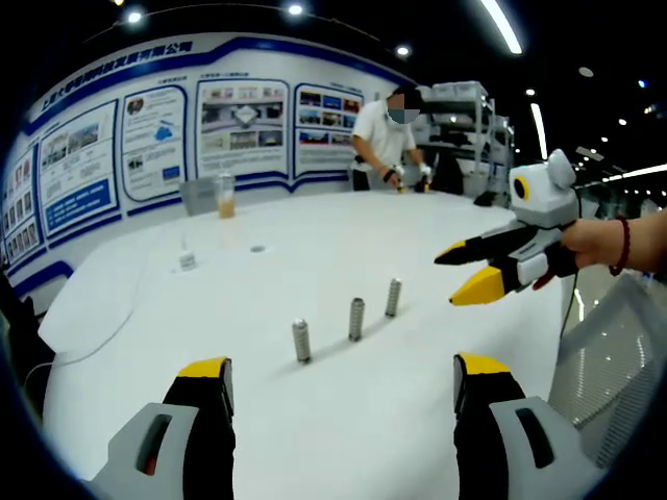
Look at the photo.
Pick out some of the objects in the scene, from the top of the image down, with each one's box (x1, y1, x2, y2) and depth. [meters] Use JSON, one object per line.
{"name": "metal storage shelf", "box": [418, 82, 514, 193], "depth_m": 2.361}
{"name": "small clear bottle", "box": [216, 167, 236, 219], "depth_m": 0.723}
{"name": "gray mesh chair", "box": [179, 177, 217, 217], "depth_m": 1.326}
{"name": "silver metal spring", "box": [386, 278, 402, 318], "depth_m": 0.274}
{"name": "silver metal spring", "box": [348, 298, 365, 342], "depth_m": 0.232}
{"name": "silver metal spring", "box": [292, 319, 311, 364], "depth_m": 0.199}

